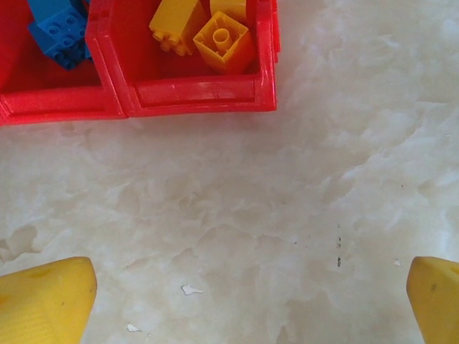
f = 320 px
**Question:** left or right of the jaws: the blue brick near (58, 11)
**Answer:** left

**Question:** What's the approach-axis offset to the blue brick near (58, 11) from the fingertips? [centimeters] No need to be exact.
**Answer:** 20

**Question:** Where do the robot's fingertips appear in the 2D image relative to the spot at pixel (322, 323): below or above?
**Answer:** above

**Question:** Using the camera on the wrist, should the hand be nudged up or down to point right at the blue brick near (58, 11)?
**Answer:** up

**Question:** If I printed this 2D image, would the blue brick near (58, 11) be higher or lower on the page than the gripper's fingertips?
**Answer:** higher

